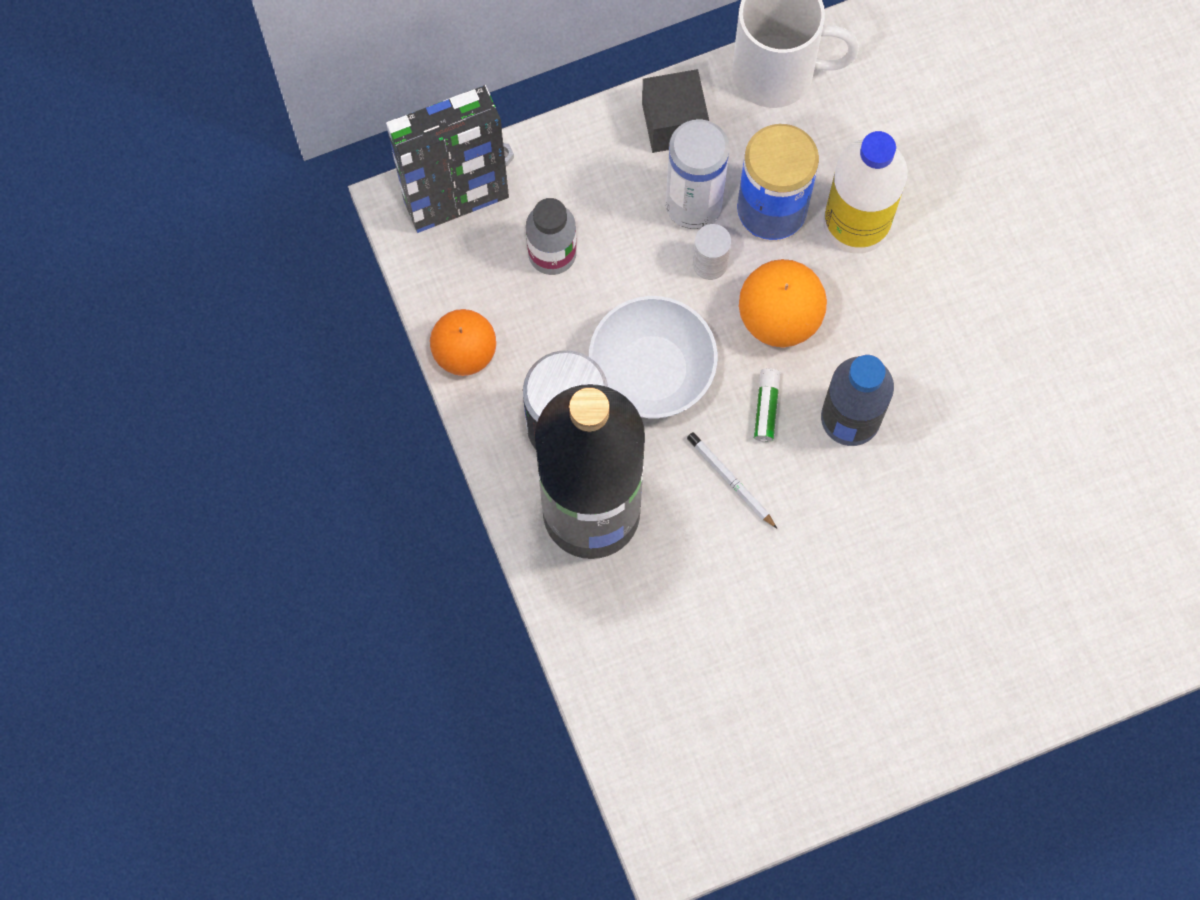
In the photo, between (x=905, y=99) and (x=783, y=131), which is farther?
(x=905, y=99)

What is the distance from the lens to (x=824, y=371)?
1.992 m

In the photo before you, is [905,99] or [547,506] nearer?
[547,506]

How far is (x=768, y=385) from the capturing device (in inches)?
77.53

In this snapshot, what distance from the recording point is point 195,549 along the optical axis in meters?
2.604

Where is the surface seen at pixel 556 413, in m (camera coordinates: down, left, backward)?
(-0.029, 0.034, -1.705)

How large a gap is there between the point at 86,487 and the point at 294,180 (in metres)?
0.466

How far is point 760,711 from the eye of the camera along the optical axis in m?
1.903

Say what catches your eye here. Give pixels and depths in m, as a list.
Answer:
- can (696,173): 1.907 m

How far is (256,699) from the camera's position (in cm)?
255.2

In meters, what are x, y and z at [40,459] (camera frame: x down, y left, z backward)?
(0.012, 0.679, -2.637)

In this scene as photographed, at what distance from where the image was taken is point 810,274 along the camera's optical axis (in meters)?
1.952

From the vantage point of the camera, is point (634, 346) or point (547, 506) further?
point (634, 346)

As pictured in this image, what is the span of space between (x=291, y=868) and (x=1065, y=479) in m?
1.046

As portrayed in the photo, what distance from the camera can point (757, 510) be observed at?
76.64 inches

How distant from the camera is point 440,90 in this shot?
271.6 centimetres

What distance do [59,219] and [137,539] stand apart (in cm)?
43.2

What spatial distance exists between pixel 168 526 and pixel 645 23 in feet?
2.863
